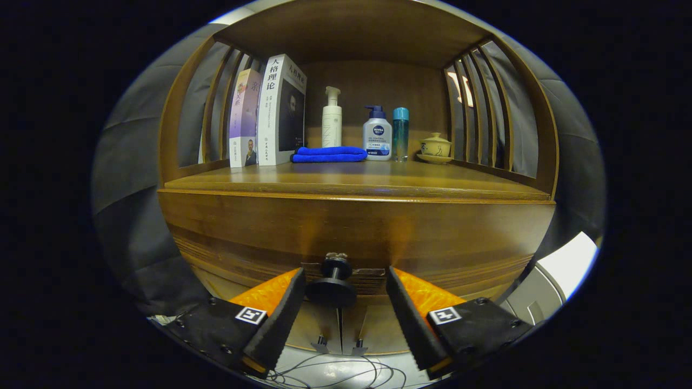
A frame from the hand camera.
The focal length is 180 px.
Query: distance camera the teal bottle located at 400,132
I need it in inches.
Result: Close to 13.6in.
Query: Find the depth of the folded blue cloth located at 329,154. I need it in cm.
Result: The folded blue cloth located at 329,154 sits about 31.0cm away.
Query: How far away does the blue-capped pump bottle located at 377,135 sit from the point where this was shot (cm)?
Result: Estimated at 33.9cm.
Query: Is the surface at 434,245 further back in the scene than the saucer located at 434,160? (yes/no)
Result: No
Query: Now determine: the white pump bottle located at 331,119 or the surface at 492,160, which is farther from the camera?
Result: The farther one is the white pump bottle located at 331,119.
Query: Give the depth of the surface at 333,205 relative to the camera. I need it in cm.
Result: 12.2cm.
